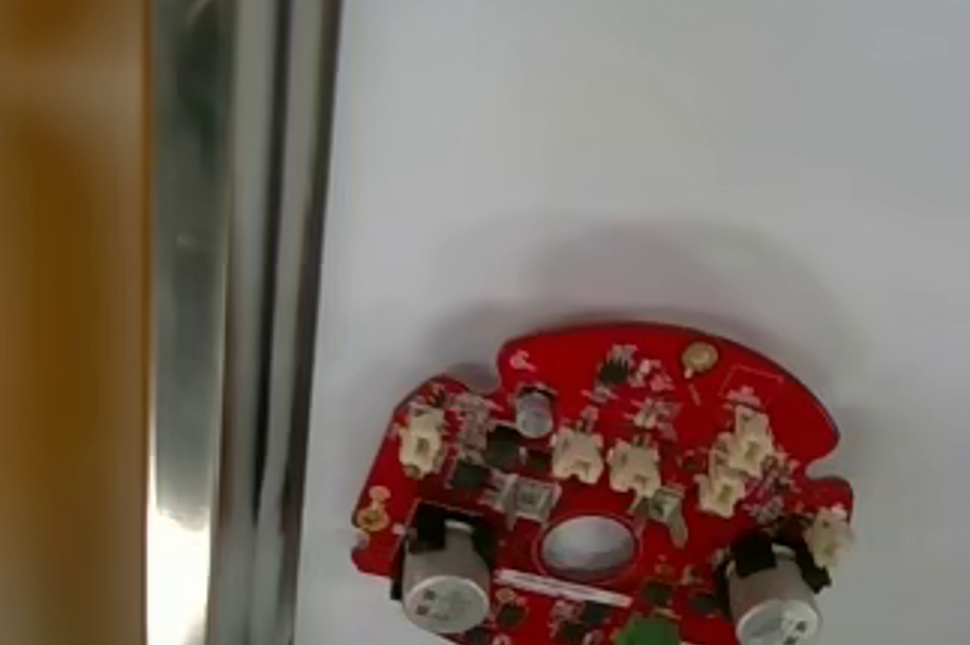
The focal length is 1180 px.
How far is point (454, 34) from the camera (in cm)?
19.0
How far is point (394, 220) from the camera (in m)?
0.203
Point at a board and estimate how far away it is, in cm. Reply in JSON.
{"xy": [599, 517], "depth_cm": 22.5}
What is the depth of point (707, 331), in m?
0.201
